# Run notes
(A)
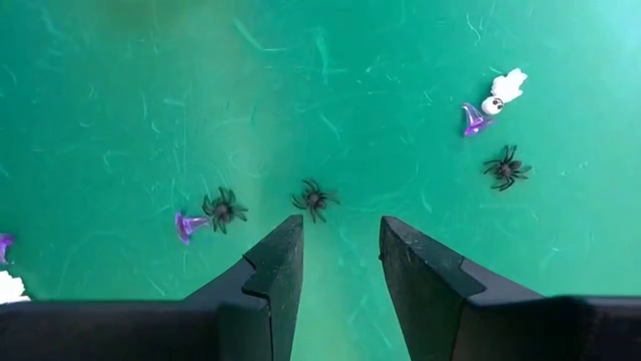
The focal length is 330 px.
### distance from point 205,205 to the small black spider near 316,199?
~0.082 meters

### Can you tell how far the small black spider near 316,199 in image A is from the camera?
~0.242 meters

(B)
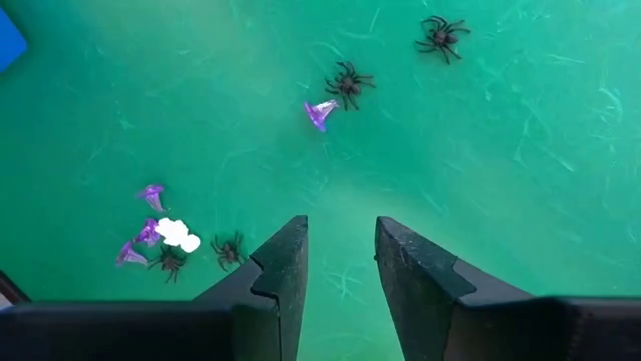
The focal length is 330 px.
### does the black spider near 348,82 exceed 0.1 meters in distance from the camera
yes

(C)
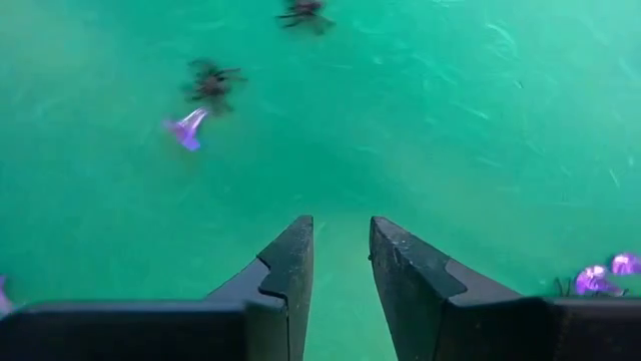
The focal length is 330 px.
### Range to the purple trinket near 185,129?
~0.186 meters

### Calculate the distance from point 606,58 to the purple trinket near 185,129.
~0.260 meters

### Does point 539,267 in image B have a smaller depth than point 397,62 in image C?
no

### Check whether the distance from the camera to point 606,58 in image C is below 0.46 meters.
yes

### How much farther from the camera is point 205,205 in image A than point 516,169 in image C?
0.039 meters

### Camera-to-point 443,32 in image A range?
~0.236 meters

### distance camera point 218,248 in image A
~0.245 meters

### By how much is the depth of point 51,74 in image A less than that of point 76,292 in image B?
0.044 meters

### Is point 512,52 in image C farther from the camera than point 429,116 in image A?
no

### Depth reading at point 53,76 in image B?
~0.251 meters

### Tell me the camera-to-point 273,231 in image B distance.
~0.253 meters

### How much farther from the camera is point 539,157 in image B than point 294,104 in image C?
0.033 meters

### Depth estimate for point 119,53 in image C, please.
~0.179 meters

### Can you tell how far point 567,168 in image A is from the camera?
~0.239 meters

